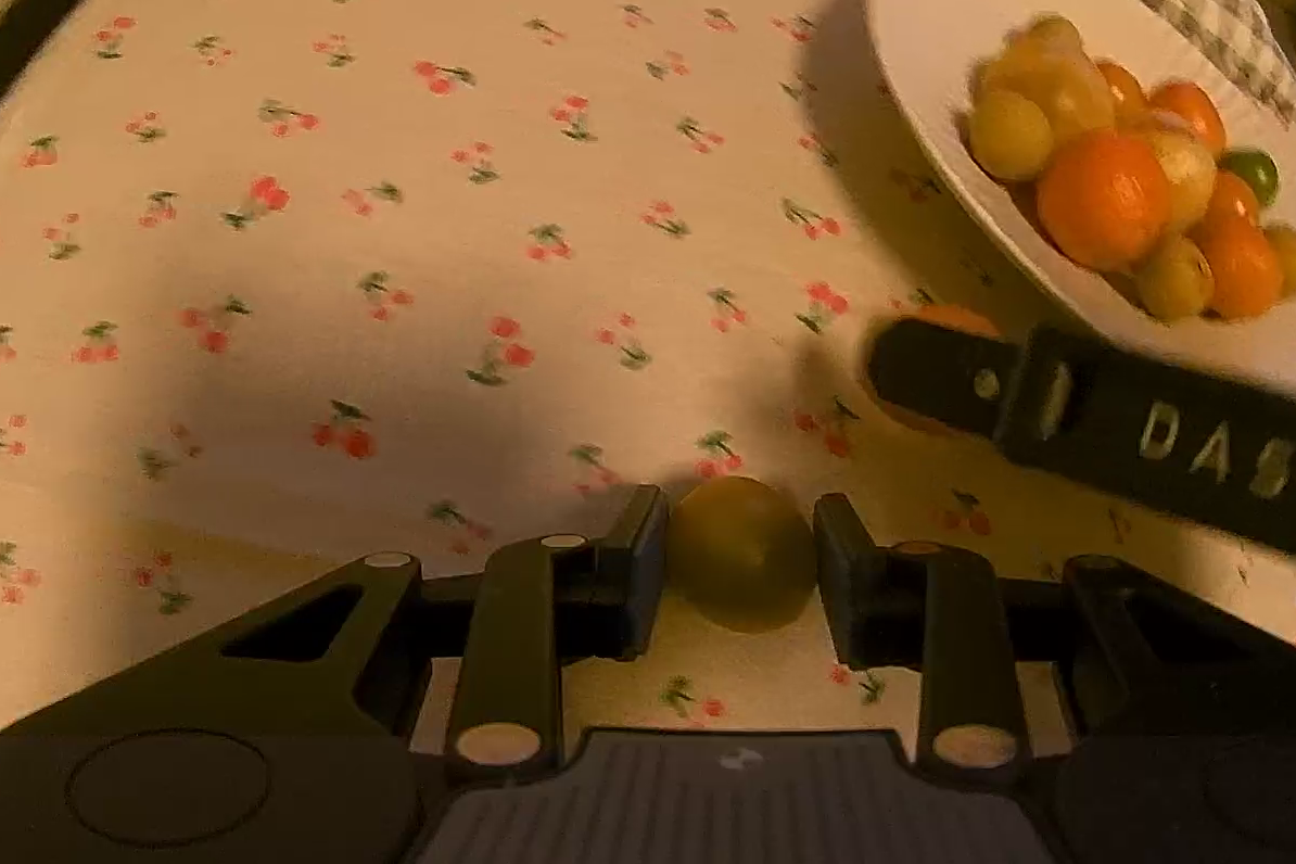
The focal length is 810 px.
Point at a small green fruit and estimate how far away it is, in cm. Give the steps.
Location: (742, 549)
Edges: (740, 633), (744, 476)
Size in pixels = √((744 − 740)² + (633 − 476)²) = 157 px
Real size ≈ 3.0 cm
Distance = focal length × real size / size in pixels = 810 × 3.0 / 157 = 15.5 cm
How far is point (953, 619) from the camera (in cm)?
8.3
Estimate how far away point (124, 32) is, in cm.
18.1
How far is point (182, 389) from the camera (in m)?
0.146
